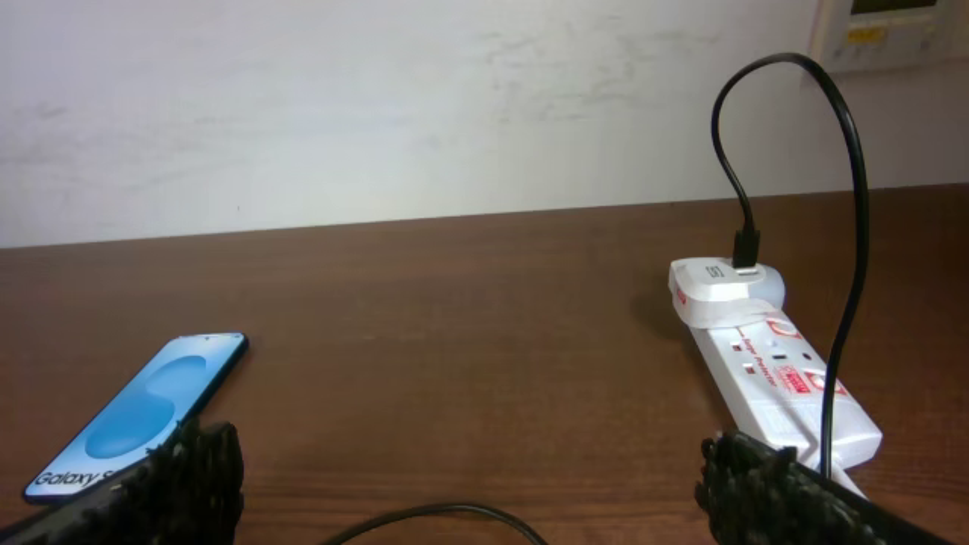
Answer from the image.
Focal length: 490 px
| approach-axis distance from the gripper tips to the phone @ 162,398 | 217 mm |
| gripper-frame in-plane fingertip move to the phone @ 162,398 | 238 mm left / 166 mm down |
